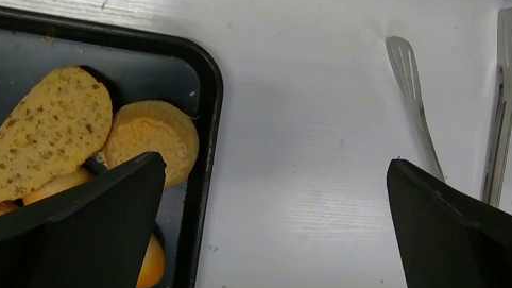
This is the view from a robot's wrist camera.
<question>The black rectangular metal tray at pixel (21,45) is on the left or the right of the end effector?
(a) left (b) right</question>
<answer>(a) left</answer>
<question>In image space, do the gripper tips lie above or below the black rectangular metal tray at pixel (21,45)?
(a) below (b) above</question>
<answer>(a) below</answer>
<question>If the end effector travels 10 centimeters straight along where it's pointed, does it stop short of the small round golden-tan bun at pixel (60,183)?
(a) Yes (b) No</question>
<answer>(b) No</answer>
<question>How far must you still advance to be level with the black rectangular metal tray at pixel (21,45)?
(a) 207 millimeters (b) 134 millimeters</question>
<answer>(b) 134 millimeters</answer>
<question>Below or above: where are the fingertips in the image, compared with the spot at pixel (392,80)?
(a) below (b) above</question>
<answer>(a) below</answer>
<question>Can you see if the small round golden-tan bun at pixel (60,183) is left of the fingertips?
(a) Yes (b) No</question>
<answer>(a) Yes</answer>
